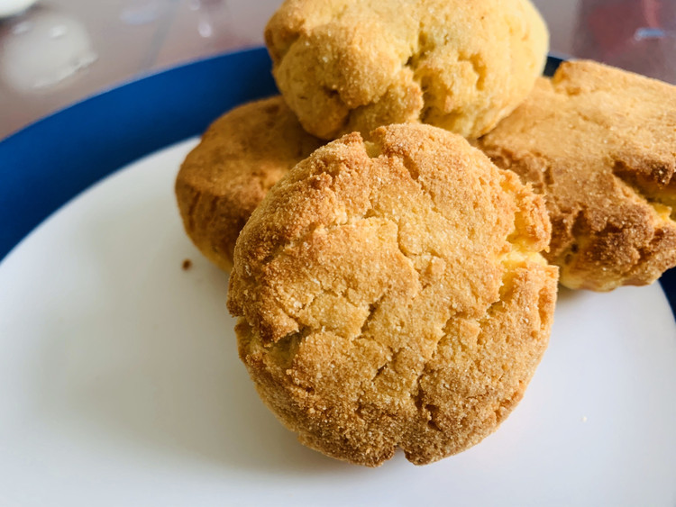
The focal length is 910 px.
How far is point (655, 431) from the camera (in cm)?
19.3
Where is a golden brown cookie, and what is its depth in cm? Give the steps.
Location: (393, 294)
Endpoints: (333, 457), (455, 135)
Size in pixels = sqrt((455 - 333)^2 + (457 - 135)^2) = 344 px
Physical size ≈ 6.6 cm
Depth = focal length * physical size / size in pixels = 910 * 6.6 / 344 = 17.5 cm
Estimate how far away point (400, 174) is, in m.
0.177
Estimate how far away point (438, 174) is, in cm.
17.7
